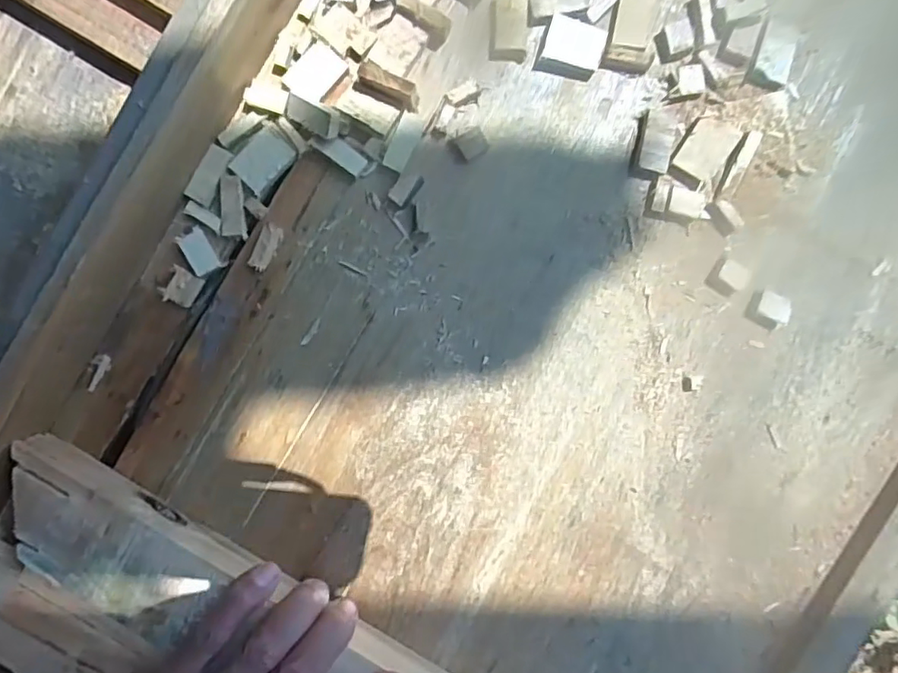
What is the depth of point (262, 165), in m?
0.315
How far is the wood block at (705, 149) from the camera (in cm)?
31.6
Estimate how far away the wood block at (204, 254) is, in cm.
32.0
